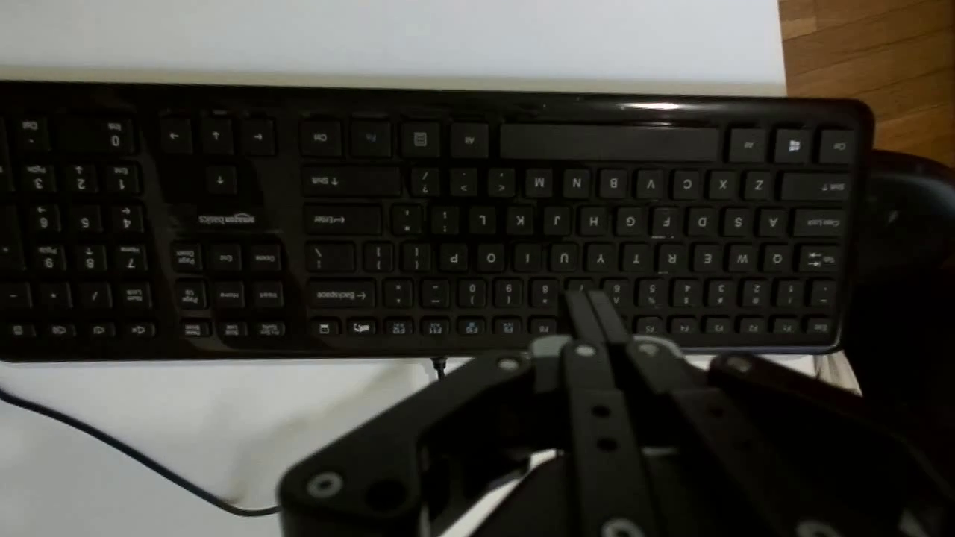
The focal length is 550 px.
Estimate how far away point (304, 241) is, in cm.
27.4
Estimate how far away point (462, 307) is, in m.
0.28
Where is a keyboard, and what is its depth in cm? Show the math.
Position in the image: (243, 222)
Endpoints: (436, 91), (436, 353)
Apparent size = 353 - 91 = 262 px
True size ≈ 13.4 cm
Depth = focal length × true size / apparent size = 550 × 13.4 / 262 = 28.1 cm
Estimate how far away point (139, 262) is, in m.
0.27
